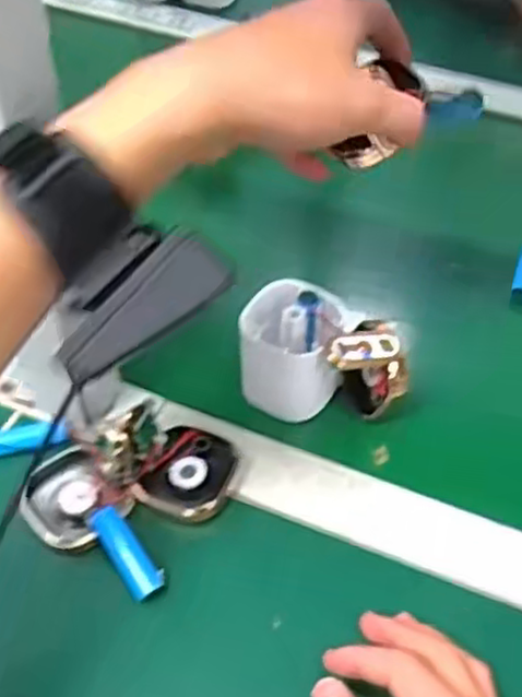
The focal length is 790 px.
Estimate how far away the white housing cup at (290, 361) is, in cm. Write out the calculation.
Edges: (291, 279), (291, 423)
True span ≈ 8.5 cm
Apparent span = 423 - 279 = 144 px
Distance from the camera = focal length · true span / apparent span = 790 · 8.5 / 144 = 46.6 cm
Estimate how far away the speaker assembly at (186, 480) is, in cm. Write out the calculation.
Edges: (145, 465), (228, 500)
True span ≈ 4.9 cm
Apparent span = √((228 - 145)² + (500 - 465)²) = 90 px
Distance from the camera = focal length · true span / apparent span = 790 · 4.9 / 90 = 43.0 cm
